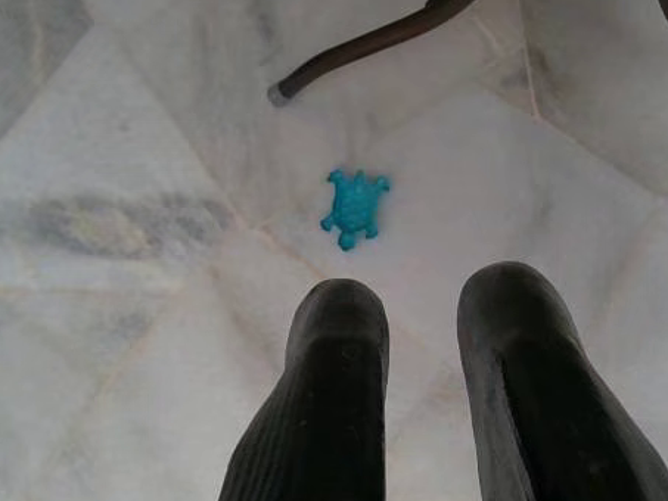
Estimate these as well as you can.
(1) From this vantage point, how far off is the blue turtle toy seen at (356, 207), in centimetres? Answer in a sentence.
Solution: The distance between the lens and the blue turtle toy seen at (356, 207) is 69.0 cm.
(2) How far off is the pale marble floor seen at (84, 218) from whoever took this picture, in centimetres? Answer in a sentence.
Solution: By my estimate, the pale marble floor seen at (84, 218) is 76.3 cm from the camera.
(3) How far back from the lens is the spot at (238, 341), in centimetres? Answer in a sentence.
Solution: In this image, the depth of the spot at (238, 341) is roughly 69.3 cm.
(4) How far from the pale marble floor seen at (84, 218) is the blue turtle toy seen at (356, 207), in centimetres? Answer in a sentence.
Solution: distance from the blue turtle toy seen at (356, 207) to the pale marble floor seen at (84, 218) is roughly 33.6 cm
(5) How far from the camera would you say the spot at (89, 134) is, in centimetres? Answer in a sentence.
Solution: The camera is separated from the spot at (89, 134) by 78.8 cm.
(6) Depth check: which is nearer the camera, the spot at (44, 16) or the spot at (157, 320)? Answer in a sentence.
Solution: Measured from the camera, the closer of the spot at (44, 16) and the spot at (157, 320) is the spot at (157, 320).
(7) Guess how far the spot at (569, 280) is from the lens. In centimetres, please. Answer in a sentence.
Solution: The estimated depth of the spot at (569, 280) from the camera is 64.8 cm.
(8) Less than 100 cm between the lens and the spot at (513, 25)? Reply YES or NO.
Solution: YES
